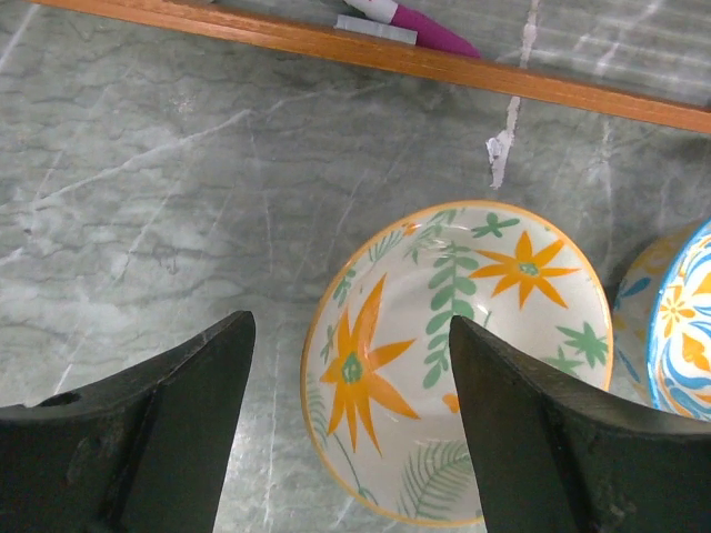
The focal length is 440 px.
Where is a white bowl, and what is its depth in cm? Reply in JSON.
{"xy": [484, 261], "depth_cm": 18.5}
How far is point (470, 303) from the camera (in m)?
0.199
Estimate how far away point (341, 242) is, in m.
0.197
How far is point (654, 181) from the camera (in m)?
0.225
